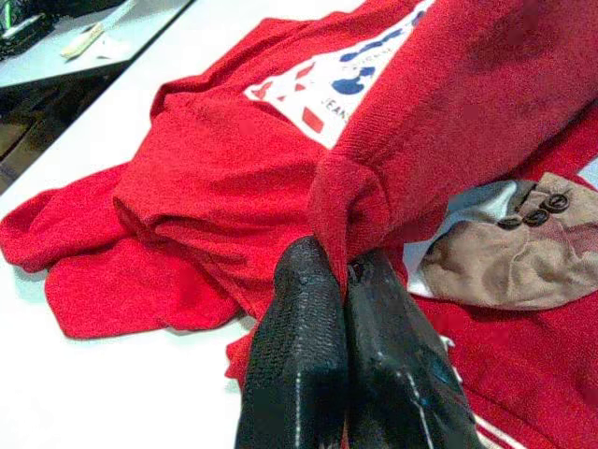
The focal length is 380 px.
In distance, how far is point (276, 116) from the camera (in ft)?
1.02

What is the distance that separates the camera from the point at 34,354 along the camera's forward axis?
1.038 ft

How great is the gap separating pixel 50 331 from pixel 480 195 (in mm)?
350

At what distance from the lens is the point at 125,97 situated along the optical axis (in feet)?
1.93

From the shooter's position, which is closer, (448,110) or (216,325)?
(448,110)

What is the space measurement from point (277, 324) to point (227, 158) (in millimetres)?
259

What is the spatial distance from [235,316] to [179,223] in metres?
0.07

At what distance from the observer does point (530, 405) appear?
0.543 feet

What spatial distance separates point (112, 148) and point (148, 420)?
37.2 centimetres

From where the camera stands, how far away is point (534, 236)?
187mm

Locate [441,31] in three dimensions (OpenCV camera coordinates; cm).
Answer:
(2.9, -3.9, 7.7)

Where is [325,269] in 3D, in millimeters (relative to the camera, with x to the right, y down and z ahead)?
(5, 8, 70)

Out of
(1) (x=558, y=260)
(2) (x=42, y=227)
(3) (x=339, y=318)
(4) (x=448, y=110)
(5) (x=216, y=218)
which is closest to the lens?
(3) (x=339, y=318)

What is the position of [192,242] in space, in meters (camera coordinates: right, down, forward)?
(-0.071, 0.012, 0.251)

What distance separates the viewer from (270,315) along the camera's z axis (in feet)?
0.22

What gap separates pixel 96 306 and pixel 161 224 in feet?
0.34

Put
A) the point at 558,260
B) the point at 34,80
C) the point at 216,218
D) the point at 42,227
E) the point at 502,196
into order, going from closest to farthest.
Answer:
the point at 558,260, the point at 502,196, the point at 216,218, the point at 42,227, the point at 34,80

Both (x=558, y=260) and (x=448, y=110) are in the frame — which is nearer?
(x=448, y=110)

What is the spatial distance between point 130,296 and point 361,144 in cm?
28.0

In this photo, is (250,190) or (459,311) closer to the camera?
(459,311)

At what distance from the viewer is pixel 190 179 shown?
11.87 inches

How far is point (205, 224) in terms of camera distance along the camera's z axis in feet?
0.84

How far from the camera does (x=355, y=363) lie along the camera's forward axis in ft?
0.20
